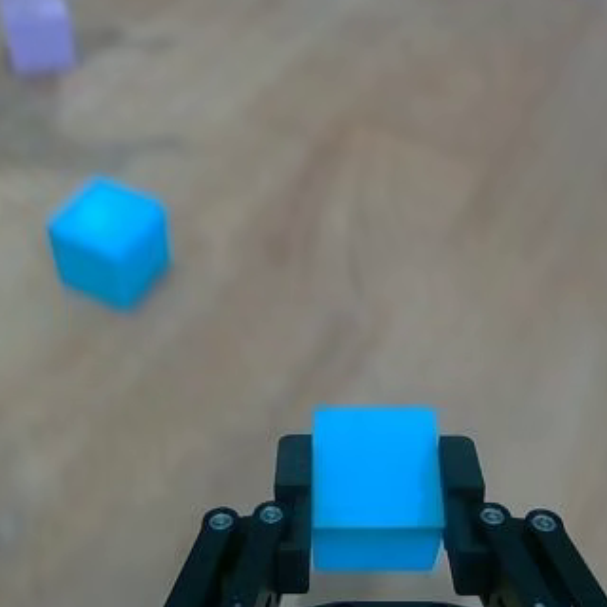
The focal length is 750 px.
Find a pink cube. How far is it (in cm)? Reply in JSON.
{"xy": [36, 21], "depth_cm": 35.3}
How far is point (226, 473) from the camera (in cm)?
23.8
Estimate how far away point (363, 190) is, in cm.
33.4
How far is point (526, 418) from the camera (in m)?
0.26
